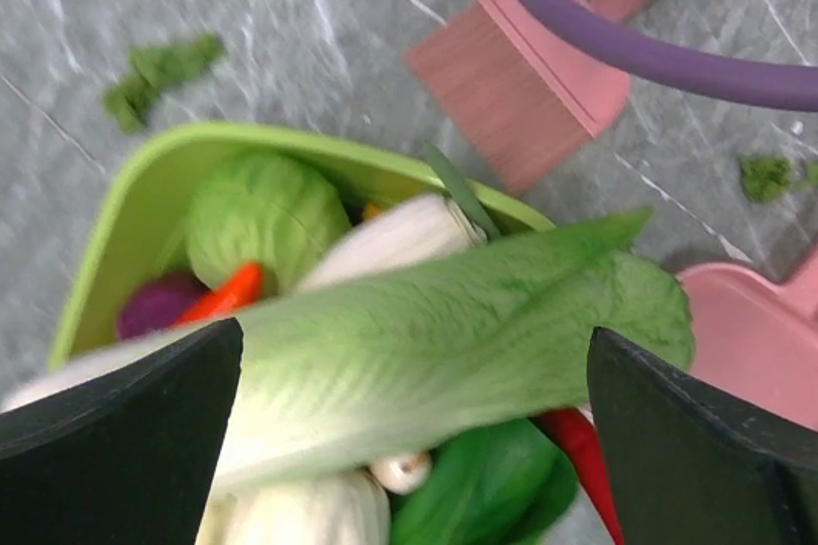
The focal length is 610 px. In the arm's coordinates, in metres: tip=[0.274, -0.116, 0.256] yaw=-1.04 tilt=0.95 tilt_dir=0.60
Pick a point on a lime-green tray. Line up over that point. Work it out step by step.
Lime-green tray: pixel (131, 203)
Going straight down, the gripper lands at: (447, 329)
Gap right in the image ~ -0.187 m
Gap up in the image ~ 0.066 m
Image right, in the arm's axes = (cos(yaw), sin(yaw)) = (cos(-1.04), sin(-1.04)) = (0.506, -0.862)
Image up, in the arm's axes = (-sin(yaw), cos(yaw)) = (0.862, 0.506)
Move = gap right * image right + gap up * image up = -0.187 * (0.506, -0.862) + 0.066 * (0.862, 0.506) = (-0.038, 0.195) m
Target = tip + move = (0.274, -0.116) + (-0.038, 0.195) = (0.236, 0.079) m
Length of the move = sqrt((-0.038)**2 + 0.195**2) = 0.199 m
Lined up already (within 0.02 m)? 0.199 >= 0.02, so no
